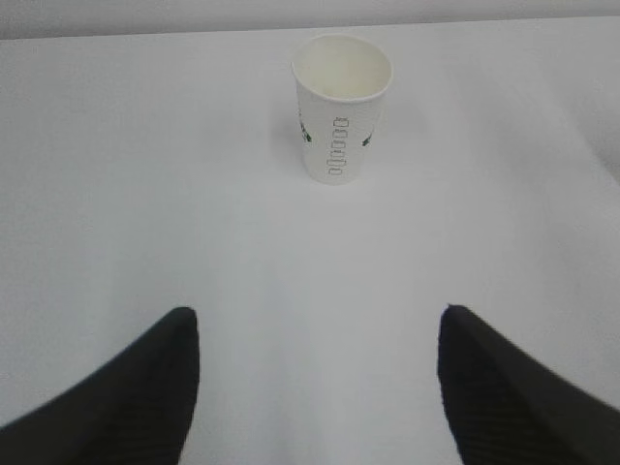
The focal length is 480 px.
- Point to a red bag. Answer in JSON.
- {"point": null}
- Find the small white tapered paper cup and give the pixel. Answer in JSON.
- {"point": [341, 107]}
